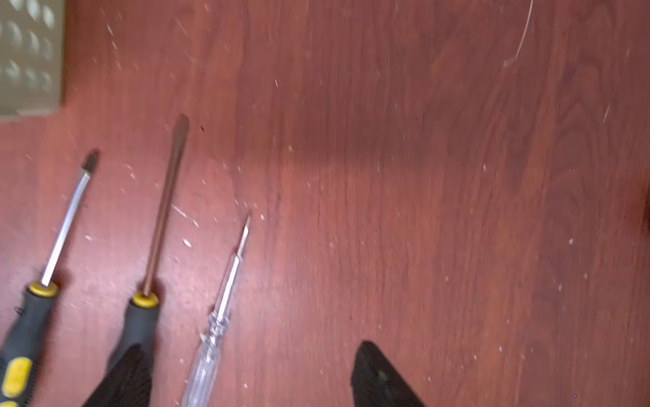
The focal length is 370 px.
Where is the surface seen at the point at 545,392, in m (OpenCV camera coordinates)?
(0.139, 0.112, 0.284)

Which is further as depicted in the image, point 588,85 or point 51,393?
point 588,85

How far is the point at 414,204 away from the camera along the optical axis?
9.50 inches

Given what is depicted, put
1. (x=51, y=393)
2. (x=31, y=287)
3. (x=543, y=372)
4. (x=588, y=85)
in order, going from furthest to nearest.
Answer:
(x=543, y=372) > (x=588, y=85) > (x=51, y=393) > (x=31, y=287)

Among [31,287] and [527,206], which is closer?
[31,287]

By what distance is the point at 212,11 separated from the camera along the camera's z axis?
19.1cm

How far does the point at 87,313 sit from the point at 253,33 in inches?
7.12

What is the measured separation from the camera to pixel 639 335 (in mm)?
294

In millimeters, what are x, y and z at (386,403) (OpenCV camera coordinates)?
(11, 37, 82)

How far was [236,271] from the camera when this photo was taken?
219 millimetres

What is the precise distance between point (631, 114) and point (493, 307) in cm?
14.5

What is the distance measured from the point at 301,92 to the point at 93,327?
179 millimetres

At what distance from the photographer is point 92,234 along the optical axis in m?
0.194

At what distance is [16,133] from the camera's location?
0.174 meters

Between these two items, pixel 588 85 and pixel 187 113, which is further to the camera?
pixel 588 85

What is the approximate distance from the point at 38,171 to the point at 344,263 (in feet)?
0.612

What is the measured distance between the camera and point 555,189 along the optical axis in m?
0.264

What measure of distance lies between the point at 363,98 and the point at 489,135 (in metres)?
0.084

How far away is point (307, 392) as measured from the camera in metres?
0.244

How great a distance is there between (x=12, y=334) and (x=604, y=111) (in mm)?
376

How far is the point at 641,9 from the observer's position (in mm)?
260

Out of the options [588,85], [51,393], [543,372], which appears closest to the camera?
[51,393]

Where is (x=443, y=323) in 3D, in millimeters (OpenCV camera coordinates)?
(71, 69, 259)
